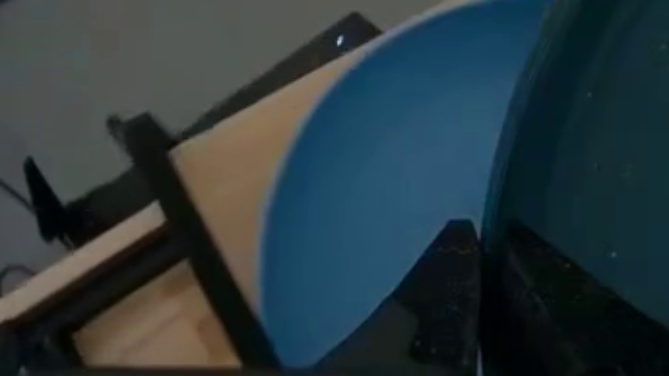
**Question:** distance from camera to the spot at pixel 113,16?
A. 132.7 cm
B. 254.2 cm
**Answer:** A. 132.7 cm

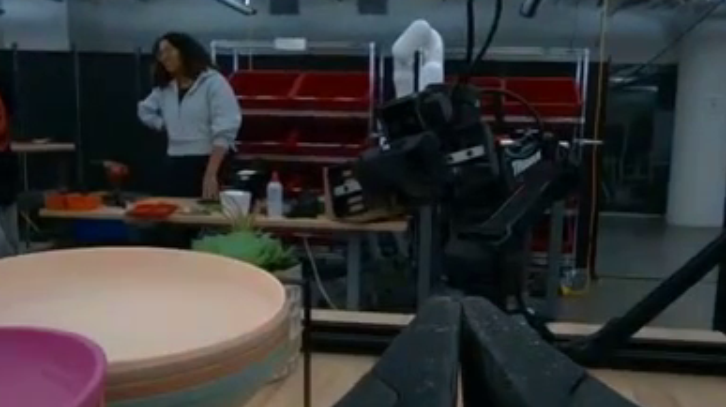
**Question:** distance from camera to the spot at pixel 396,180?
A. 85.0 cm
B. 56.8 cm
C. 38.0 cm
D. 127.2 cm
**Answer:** B. 56.8 cm

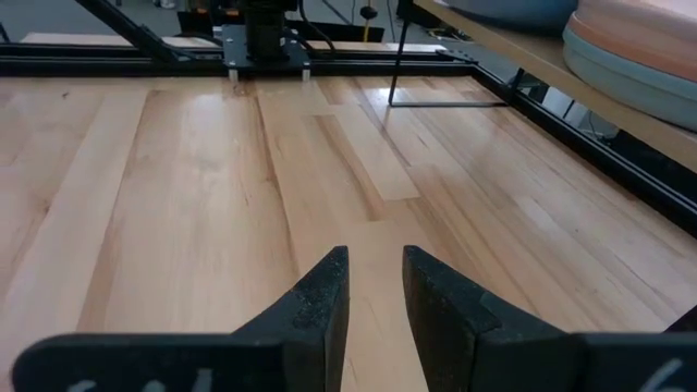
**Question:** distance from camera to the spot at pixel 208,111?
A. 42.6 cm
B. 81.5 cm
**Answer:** A. 42.6 cm

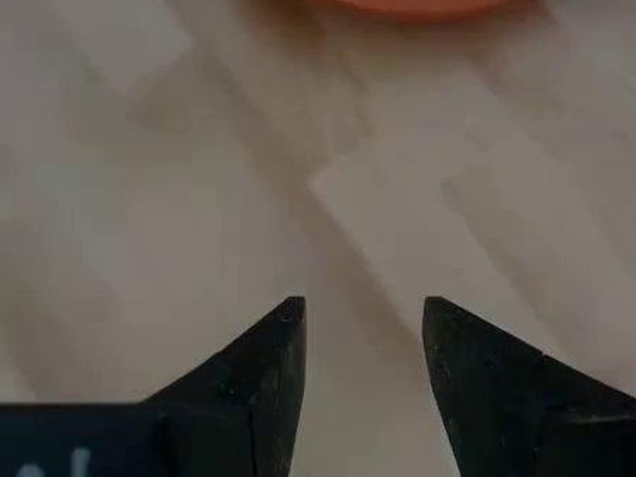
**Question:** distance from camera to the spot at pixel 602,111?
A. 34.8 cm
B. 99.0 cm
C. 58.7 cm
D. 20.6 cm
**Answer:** D. 20.6 cm

